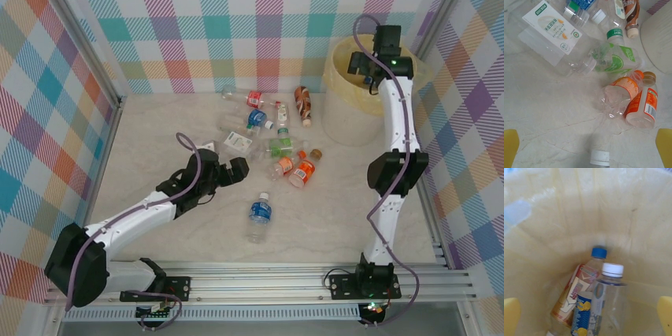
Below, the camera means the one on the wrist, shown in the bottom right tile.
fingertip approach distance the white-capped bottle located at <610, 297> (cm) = 8.5
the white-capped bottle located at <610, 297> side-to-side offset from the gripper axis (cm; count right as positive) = 3.4
